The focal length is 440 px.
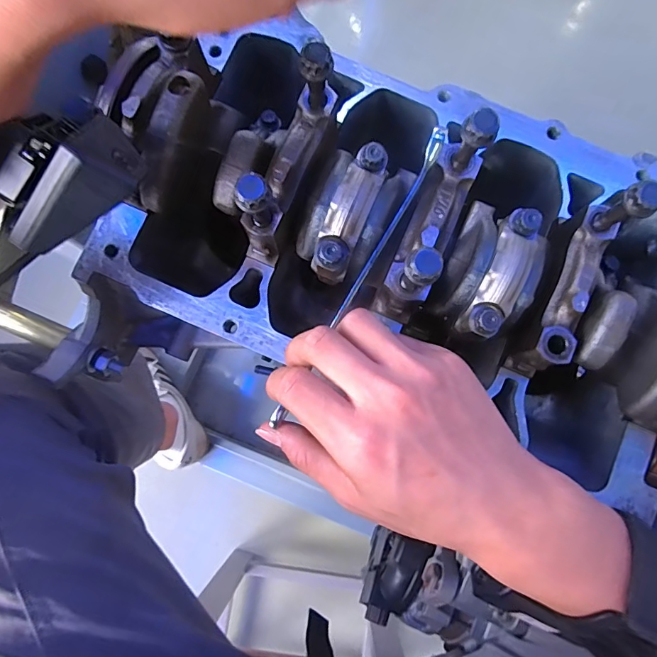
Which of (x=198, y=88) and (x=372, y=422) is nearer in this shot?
(x=372, y=422)

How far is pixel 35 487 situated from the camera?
273 mm

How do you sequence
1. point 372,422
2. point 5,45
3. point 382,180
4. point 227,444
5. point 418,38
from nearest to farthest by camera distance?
point 5,45 < point 372,422 < point 382,180 < point 227,444 < point 418,38

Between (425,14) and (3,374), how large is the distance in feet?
4.236

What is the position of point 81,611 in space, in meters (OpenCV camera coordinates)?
(-0.158, 0.182, 0.283)

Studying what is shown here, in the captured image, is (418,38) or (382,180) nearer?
(382,180)

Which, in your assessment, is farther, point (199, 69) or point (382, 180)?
point (199, 69)

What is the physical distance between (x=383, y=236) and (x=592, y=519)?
168 mm

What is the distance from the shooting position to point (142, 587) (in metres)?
0.327

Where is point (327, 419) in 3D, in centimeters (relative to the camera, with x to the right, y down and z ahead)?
(0.0, 4.0, 18.9)

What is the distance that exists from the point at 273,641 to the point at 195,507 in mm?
298

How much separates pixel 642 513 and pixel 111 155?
0.346 m

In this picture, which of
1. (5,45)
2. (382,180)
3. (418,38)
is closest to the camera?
(5,45)

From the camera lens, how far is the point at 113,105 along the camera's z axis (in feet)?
0.789

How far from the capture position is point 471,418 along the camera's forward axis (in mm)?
196

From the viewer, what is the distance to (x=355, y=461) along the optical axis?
0.600 feet

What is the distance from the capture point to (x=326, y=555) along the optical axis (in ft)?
2.848

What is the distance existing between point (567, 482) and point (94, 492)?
0.975 ft

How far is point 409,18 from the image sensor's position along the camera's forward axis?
1134mm

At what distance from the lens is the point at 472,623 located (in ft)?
1.245

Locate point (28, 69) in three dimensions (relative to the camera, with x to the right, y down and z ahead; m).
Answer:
(-0.102, -0.088, 0.152)

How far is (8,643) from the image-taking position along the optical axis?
0.260 m

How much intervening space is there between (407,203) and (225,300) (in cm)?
12.4
